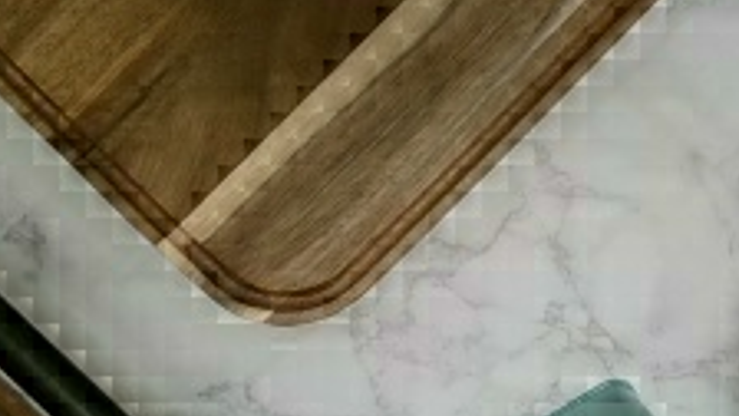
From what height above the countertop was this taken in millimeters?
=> 525
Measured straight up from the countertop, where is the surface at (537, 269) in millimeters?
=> 0
